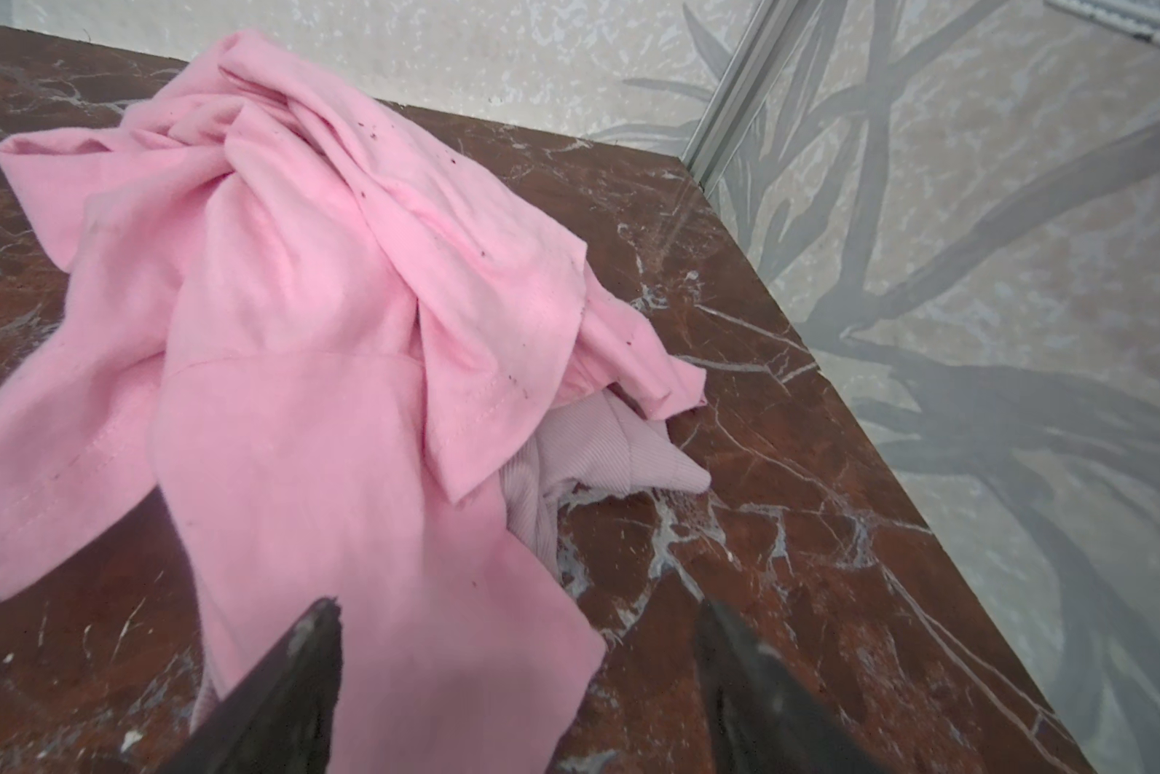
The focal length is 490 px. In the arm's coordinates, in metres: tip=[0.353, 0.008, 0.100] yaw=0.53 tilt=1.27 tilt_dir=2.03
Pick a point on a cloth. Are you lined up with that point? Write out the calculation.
Cloth: pixel (333, 323)
Spot straight below the gripper: (463, 692)
Gap right in the picture ≈ -0.051 m
Gap up in the picture ≈ 0.077 m
Picture right, in the arm's axes = (cos(yaw), sin(yaw)) = (cos(0.53), sin(0.53)) = (0.863, 0.506)
Picture up, in the arm's axes = (-sin(yaw), cos(yaw)) = (-0.506, 0.863)
Move = gap right × picture right + gap up × picture up = -0.051 × (0.863, 0.506) + 0.077 × (-0.506, 0.863) = (-0.083, 0.041) m
Goal = tip + move = (0.353, 0.008) + (-0.083, 0.041) = (0.270, 0.049) m
Length of the move = √((-0.083)² + 0.041²) = 0.093 m
Lined up (within 0.02 m)? 0.093 ≥ 0.02, so no
